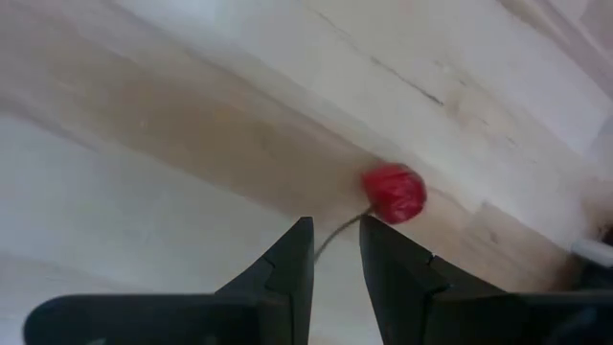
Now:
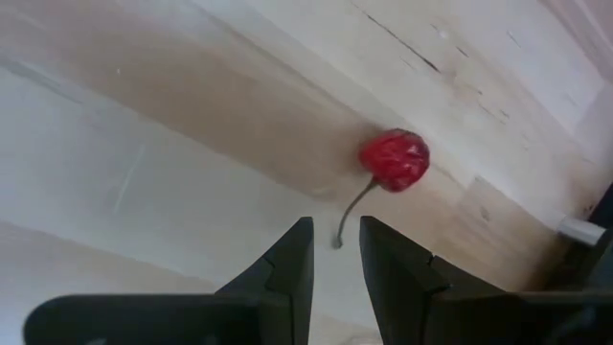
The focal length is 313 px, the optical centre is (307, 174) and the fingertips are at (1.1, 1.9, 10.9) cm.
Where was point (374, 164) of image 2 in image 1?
[376, 195]
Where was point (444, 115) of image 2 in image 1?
[449, 145]
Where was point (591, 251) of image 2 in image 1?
[605, 271]
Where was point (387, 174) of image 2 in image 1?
[391, 206]
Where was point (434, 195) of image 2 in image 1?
[439, 220]
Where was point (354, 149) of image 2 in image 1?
[358, 180]
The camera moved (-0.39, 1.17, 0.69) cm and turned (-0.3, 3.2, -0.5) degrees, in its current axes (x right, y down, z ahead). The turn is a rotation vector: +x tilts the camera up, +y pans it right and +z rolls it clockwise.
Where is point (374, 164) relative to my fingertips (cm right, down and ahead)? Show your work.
Same point in image 1: (376, 195)
Lens distortion: small
Corrected for the turn = (376, 195) rotated by (0.3, -3.2, 0.5) degrees = (358, 194)
Disparity in y = 194 - 164 = 30 px
Pixels from centre = 194 - 174 = 20 px
Depth = (focal length * move down - pixels from centre * move ahead) / disparity = (313 * 1.17 - 20 * 0.69) / 30 = (366.21 - 13.8) / 30 = 352.41 / 30 = 11.7 cm
Right of the camera = (x - centre x) * depth / focal length = (374 - 307) * 11.7 / 313 = 2.5 cm
Down from the camera = (y - centre y) * depth / focal length = (164 - 174) * 11.7 / 313 = -0.4 cm
Offset = (right, down, depth) - fingertips = (2.5, -0.4, 11.7) - (1.1, 1.9, 10.9) = (1.4, -2.3, 0.8) cm
Between the fingers? no
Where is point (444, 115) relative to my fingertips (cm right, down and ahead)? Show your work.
Same point in image 1: (449, 145)
Lens distortion: small
Corrected for the turn = (449, 145) rotated by (0.3, -3.2, 0.5) degrees = (429, 145)
Disparity in y = 145 - 115 = 30 px
Pixels from centre = 145 - 174 = -29 px
Depth = (focal length * move down - pixels from centre * move ahead) / disparity = (313 * 1.17 - (-29) * 0.69) / 30 = (366.21 - (-20.01)) / 30 = 386.22 / 30 = 12.9 cm
Right of the camera = (x - centre x) * depth / focal length = (444 - 307) * 12.9 / 313 = 5.6 cm
Down from the camera = (y - centre y) * depth / focal length = (115 - 174) * 12.9 / 313 = -2.4 cm
Offset = (right, down, depth) - fingertips = (5.6, -2.4, 12.9) - (1.1, 1.9, 10.9) = (4.5, -4.3, 2.0) cm
Between the fingers? no
